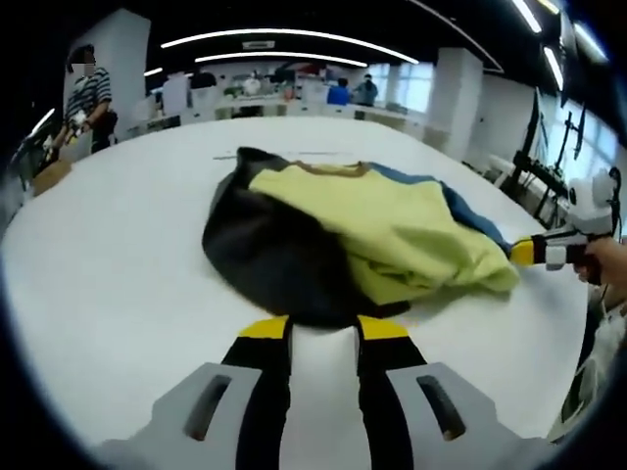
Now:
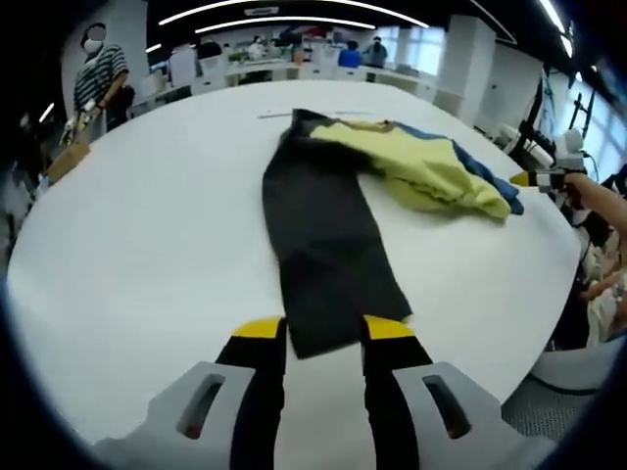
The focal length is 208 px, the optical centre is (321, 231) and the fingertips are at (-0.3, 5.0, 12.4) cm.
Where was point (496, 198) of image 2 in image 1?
[501, 266]
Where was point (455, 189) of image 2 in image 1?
[444, 268]
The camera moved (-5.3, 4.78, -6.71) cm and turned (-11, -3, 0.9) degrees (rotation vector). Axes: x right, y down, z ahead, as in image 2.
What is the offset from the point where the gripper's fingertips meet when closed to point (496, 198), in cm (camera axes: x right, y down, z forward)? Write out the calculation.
Match in image 1: (501, 266)
Lens distortion: too large to triangulate
Depth by eye ≈ 20.0 cm
Right of the camera ≈ 23.1 cm
Down from the camera ≈ -4.4 cm
From the fingertips = (right, down, depth) - fingertips = (23.1, -4.4, 20.0) - (-0.3, 5.0, 12.4) = (23.4, -9.4, 7.6) cm
Would the fingertips close on that exact spot? no
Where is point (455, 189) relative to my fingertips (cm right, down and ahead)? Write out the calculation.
Match in image 1: (444, 268)
Lens distortion: too large to triangulate
Depth by eye ≈ 19.4 cm
Right of the camera ≈ 14.9 cm
Down from the camera ≈ -4.7 cm
From the fingertips = (right, down, depth) - fingertips = (14.9, -4.7, 19.4) - (-0.3, 5.0, 12.4) = (15.2, -9.7, 7.0) cm
Would the fingertips close on that exact spot? no
